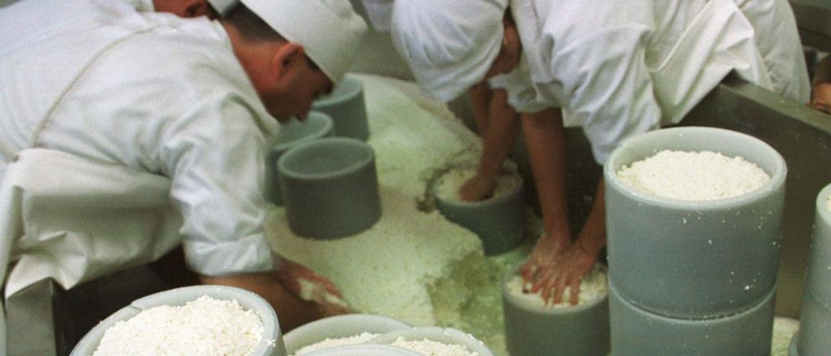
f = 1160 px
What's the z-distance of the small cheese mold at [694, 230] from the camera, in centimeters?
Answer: 131.5 centimeters
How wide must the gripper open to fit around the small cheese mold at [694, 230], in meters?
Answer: 0.240 meters
